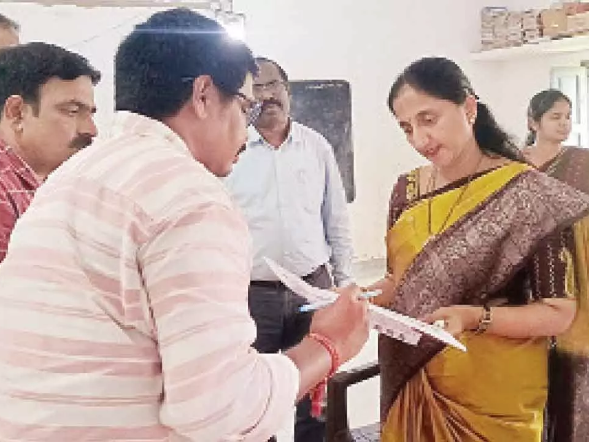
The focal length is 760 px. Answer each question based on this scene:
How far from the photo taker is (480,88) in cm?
705

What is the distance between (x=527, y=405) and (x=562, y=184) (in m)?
0.44

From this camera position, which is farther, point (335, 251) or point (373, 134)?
point (373, 134)

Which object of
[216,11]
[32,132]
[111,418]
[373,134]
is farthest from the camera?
[373,134]

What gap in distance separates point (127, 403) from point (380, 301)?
0.94 m

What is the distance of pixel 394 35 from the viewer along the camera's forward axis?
21.3 feet

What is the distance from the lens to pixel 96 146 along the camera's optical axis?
867mm

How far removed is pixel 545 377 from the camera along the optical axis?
155cm

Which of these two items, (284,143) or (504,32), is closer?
(284,143)

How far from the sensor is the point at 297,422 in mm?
2483

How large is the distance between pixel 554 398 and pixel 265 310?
103cm

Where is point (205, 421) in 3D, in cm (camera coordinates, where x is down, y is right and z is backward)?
(21, -9, -78)

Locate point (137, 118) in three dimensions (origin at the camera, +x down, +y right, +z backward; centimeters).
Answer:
(-12, -18, -88)

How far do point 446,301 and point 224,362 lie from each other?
2.70 feet

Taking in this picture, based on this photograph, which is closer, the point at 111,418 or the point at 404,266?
the point at 111,418

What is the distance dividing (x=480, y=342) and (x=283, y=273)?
1.64 feet

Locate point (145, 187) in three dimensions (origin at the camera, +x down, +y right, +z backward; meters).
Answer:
(-0.03, -0.15, -0.79)

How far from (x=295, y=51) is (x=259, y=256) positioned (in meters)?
3.75

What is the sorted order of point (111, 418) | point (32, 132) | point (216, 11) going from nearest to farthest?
point (111, 418), point (32, 132), point (216, 11)

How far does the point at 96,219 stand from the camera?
792mm

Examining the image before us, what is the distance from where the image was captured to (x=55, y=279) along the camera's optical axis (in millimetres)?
811

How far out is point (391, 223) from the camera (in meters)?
1.71

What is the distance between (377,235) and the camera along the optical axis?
6.49 meters
